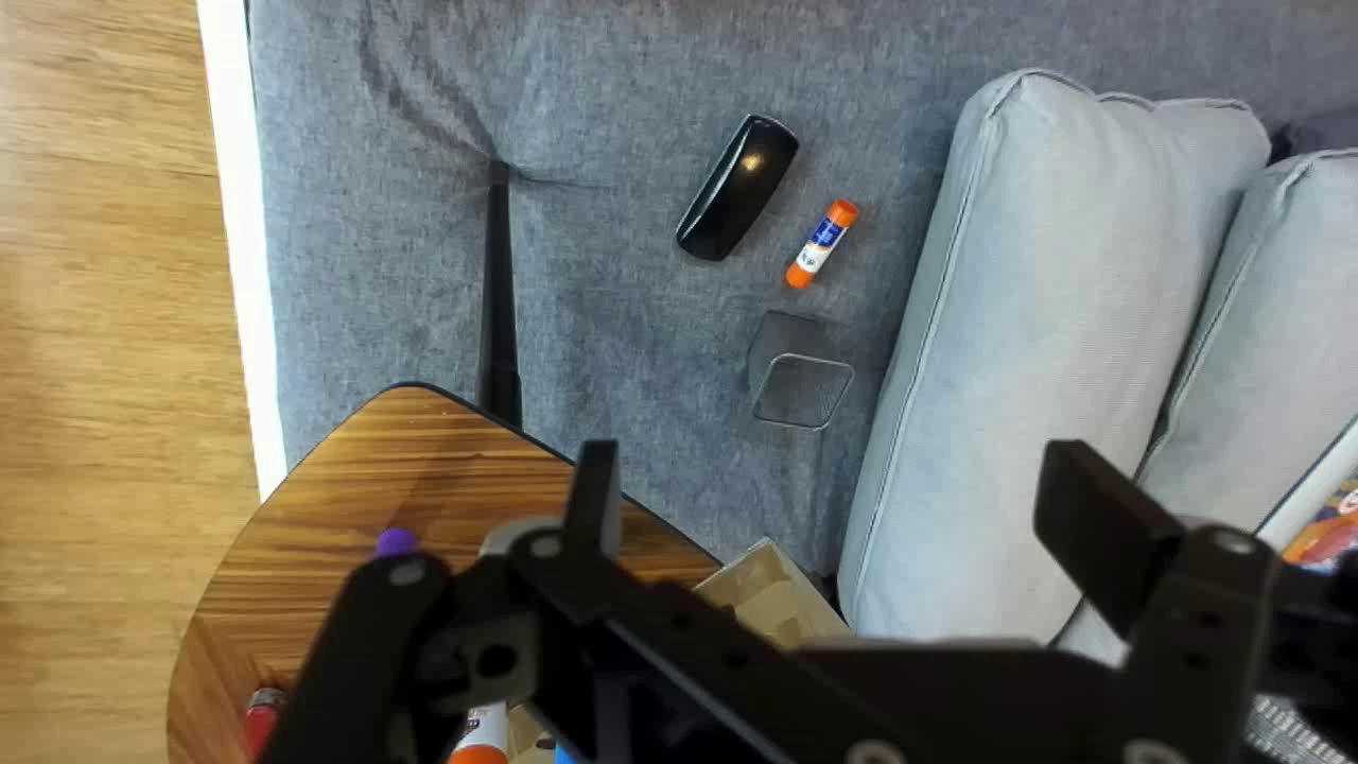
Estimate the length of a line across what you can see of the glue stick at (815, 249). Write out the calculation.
Real size ~ 10.1 cm
Edge pixels: (791, 284), (849, 203)
Size in the image = sqrt((849 - 791)**2 + (284 - 203)**2) = 100 px
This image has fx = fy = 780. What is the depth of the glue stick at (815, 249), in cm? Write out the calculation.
Distance = focal length * real size / size in the image = 780 * 10.1 / 100 = 78.8 cm
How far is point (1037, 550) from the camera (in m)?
0.853
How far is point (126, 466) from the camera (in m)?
1.240
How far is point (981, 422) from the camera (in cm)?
78.3
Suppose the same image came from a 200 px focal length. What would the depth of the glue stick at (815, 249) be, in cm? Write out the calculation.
Distance = focal length * real size / size in the image = 200 * 10.1 / 100 = 20.2 cm
